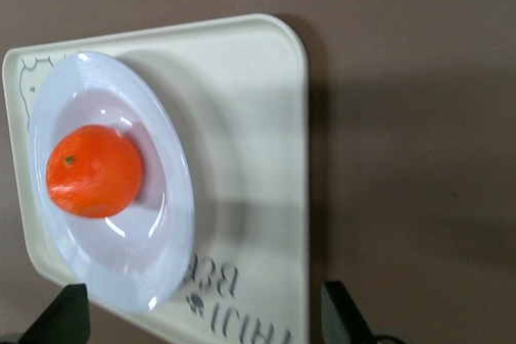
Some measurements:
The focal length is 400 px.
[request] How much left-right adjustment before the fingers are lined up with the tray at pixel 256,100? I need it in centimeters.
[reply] right 2.8 centimeters
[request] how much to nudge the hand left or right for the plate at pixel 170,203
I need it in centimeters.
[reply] left 3.8 centimeters
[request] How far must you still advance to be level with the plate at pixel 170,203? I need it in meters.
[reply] about 0.155 meters
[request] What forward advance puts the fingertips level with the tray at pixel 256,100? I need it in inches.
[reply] about 4.2 inches
